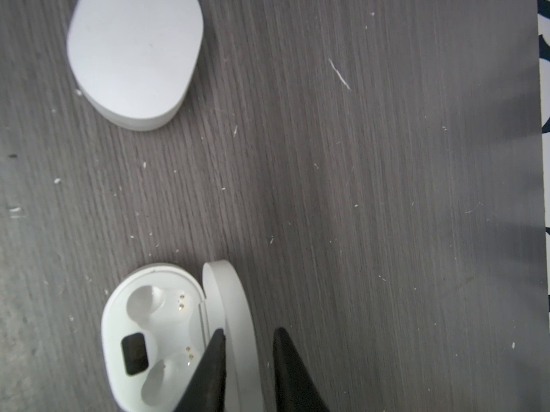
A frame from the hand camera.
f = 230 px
Operator: What's the range from the camera to point (x=207, y=113)? [cm] Digits only.
Robot: 11.7
Operator: Let me know the depth of the open charging case at (x=150, y=332). [cm] Digits only.
Robot: 8.9
Operator: Is it the case that point (x=339, y=129) lies farther from the camera than point (x=85, y=45)?
Robot: Yes
Operator: Compare the depth of point (x=209, y=200) and point (x=380, y=70). Which is farther?
Robot: point (x=380, y=70)
Operator: Give me the depth of point (x=22, y=195). [cm] Digits only.
Robot: 8.1
Operator: camera to point (x=212, y=197) distance pls
[cm] Digits only.
Robot: 11.9
Operator: how far is point (x=209, y=200) from the open charging case at (x=150, y=332) in real life
[cm] Digits only.
Robot: 6.1
Operator: Please compute the straight-line distance between point (x=22, y=195) and point (x=212, y=197). [cm] Digits only.
Robot: 7.7
